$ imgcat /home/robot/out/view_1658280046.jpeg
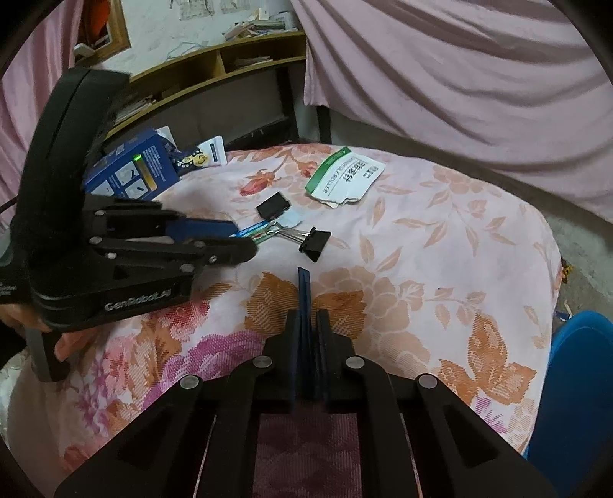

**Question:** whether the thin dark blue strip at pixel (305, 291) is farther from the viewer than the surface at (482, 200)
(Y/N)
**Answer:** N.

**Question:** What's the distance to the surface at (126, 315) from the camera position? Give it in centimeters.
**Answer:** 8.0

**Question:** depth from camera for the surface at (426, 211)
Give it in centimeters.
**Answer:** 18.2

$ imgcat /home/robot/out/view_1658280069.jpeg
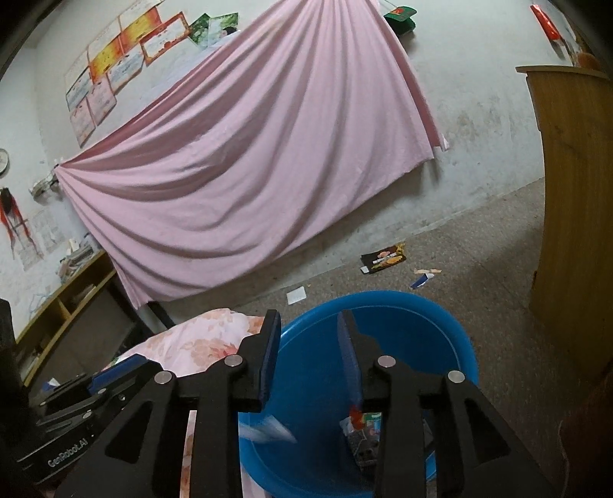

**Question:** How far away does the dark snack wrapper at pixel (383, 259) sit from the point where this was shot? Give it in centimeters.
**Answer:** 111.7

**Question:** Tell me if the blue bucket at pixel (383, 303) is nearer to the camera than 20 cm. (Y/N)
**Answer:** N.

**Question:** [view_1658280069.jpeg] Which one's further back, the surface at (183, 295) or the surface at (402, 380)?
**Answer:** surface at (183, 295)

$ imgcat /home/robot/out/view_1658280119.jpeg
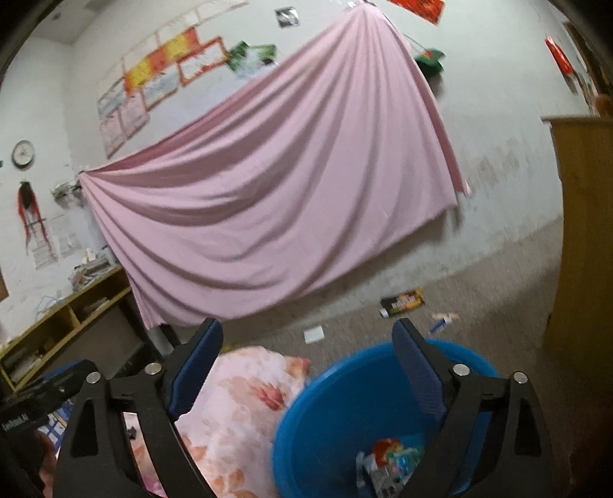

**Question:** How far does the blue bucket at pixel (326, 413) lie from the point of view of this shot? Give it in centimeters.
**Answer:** 28.7

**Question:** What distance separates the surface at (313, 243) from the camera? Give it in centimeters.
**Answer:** 101.3

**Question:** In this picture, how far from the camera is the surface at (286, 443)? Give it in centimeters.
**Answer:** 22.0

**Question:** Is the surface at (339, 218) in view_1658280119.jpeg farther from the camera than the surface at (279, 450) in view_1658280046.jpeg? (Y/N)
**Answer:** Y.

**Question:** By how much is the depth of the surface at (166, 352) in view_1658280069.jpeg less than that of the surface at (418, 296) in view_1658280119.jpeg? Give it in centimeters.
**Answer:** 76.4

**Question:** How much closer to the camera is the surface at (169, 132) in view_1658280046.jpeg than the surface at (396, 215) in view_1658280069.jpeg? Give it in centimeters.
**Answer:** 80.3

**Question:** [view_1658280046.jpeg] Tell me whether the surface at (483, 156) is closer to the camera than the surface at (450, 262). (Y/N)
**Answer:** N.

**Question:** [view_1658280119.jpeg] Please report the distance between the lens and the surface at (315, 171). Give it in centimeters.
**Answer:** 95.2

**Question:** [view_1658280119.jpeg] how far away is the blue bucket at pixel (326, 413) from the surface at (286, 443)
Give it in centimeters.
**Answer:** 8.6

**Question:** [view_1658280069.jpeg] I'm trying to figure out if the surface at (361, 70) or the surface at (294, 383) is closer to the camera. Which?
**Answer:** surface at (294, 383)

